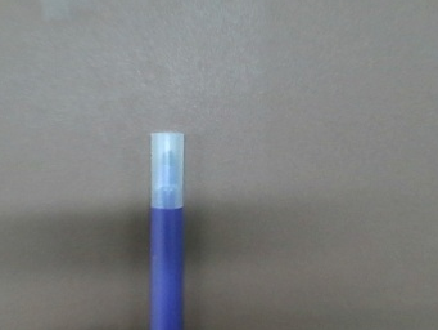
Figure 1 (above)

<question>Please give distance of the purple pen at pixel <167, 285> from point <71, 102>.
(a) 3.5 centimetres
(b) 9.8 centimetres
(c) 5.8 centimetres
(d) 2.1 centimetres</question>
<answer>(b)</answer>
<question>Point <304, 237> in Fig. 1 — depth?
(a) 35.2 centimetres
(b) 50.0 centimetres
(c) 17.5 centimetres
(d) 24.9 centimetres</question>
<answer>(d)</answer>
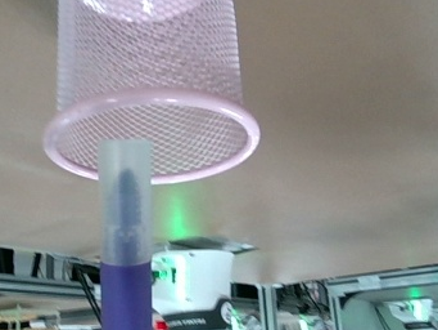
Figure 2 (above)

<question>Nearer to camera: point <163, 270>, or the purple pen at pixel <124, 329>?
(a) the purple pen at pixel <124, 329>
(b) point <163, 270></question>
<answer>(a)</answer>
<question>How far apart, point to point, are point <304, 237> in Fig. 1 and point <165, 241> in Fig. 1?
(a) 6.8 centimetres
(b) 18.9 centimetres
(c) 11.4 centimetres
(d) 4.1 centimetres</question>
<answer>(a)</answer>
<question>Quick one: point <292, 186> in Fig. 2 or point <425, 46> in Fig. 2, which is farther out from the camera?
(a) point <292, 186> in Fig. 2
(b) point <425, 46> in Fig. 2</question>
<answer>(a)</answer>
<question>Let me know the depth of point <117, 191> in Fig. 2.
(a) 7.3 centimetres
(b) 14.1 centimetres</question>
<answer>(b)</answer>
